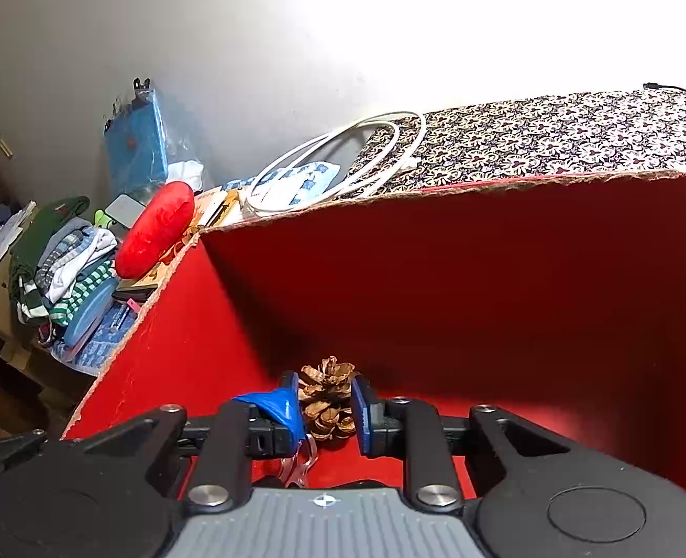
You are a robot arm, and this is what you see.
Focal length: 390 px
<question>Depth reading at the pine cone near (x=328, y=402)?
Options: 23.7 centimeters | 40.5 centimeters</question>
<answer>23.7 centimeters</answer>
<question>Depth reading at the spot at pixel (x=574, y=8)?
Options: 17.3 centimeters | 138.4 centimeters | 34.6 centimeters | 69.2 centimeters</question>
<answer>34.6 centimeters</answer>
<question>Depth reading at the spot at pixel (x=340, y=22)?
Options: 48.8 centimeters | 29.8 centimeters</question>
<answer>48.8 centimeters</answer>
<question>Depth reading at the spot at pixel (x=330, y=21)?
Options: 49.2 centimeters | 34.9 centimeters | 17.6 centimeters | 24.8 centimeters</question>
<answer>49.2 centimeters</answer>
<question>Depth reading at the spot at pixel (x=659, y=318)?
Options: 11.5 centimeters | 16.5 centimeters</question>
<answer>16.5 centimeters</answer>
